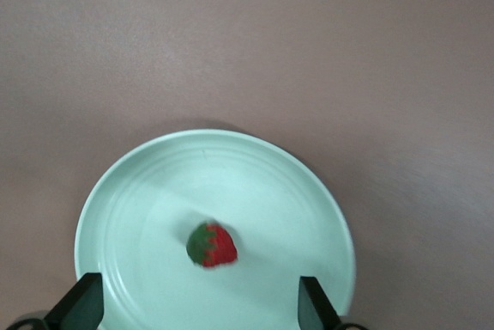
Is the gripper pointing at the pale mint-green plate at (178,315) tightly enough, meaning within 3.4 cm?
no
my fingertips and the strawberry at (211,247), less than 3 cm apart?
no
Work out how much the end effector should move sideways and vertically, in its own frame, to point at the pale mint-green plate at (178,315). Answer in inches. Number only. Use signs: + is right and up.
[-1.0, -2.5]
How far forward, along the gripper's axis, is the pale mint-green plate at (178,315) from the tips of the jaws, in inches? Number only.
3.7
